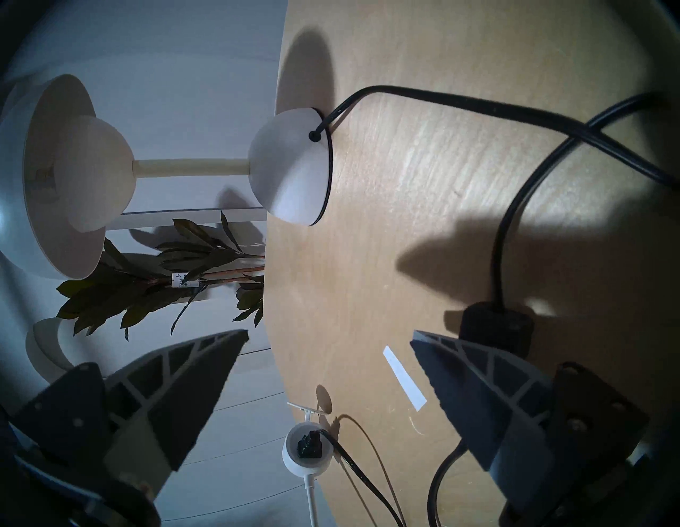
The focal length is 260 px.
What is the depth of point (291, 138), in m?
0.21
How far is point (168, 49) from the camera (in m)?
0.94
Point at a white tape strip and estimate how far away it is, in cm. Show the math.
Location: (405, 378)
Opposite edges: (383, 349), (422, 406)
Size in the image = sqrt((422 - 383)**2 + (406 - 349)**2) = 69 px
Physical size ~ 4.4 cm
Distance = focal length * physical size / size in the image = 260 * 4.4 / 69 = 16.6 cm
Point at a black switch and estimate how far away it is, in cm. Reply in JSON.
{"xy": [495, 323], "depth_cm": 9.0}
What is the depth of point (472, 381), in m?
0.07
